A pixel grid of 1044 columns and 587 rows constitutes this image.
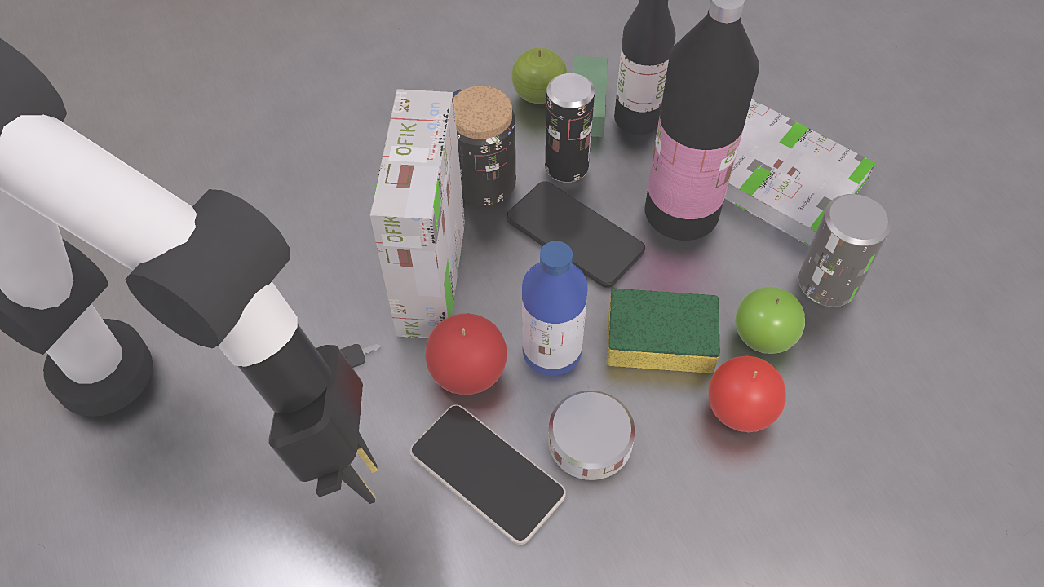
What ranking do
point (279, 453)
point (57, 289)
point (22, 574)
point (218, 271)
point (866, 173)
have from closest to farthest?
point (218, 271) < point (279, 453) < point (57, 289) < point (22, 574) < point (866, 173)

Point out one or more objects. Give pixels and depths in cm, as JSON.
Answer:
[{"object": "phone", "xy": [488, 474], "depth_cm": 94.6}, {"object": "bottle", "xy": [553, 311], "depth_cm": 91.2}]

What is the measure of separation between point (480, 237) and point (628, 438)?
31.1 centimetres

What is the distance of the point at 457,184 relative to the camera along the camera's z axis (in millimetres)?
1036

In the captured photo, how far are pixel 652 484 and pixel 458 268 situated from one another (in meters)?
0.328

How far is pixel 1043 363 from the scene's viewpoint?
1.021 m

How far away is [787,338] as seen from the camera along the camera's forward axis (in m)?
0.985

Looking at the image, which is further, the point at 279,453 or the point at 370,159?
the point at 370,159

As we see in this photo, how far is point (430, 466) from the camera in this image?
3.119 feet

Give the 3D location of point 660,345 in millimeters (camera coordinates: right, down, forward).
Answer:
(142, 53, 988)

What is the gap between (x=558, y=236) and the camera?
110.5cm

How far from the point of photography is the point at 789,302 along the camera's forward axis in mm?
988

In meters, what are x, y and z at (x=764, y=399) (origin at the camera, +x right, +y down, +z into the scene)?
(0.234, 0.102, 0.927)

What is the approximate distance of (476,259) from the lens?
1.098 meters

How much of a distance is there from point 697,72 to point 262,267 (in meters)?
0.463

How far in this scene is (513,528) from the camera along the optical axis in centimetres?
91.6

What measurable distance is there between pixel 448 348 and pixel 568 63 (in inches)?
19.67

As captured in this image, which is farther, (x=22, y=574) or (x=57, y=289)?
(x=22, y=574)
